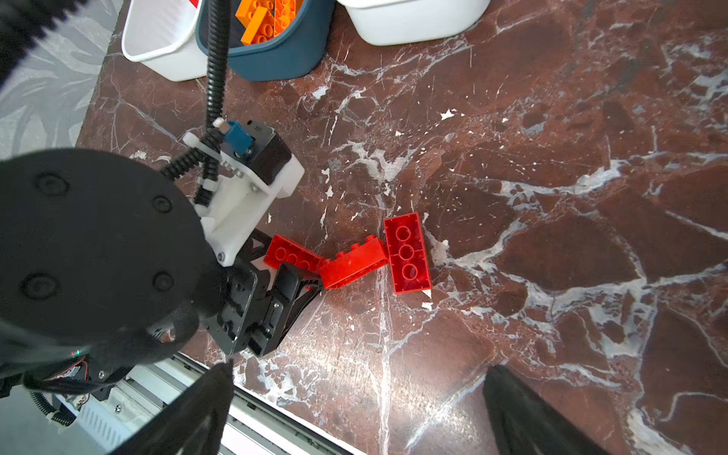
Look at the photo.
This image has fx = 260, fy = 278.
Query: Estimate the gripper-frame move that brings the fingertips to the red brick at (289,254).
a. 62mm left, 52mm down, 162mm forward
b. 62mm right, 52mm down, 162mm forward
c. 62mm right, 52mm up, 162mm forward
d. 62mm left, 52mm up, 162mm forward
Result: a
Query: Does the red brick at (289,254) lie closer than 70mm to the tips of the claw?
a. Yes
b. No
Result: b
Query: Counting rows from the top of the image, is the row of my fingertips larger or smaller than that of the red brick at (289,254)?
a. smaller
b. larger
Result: b
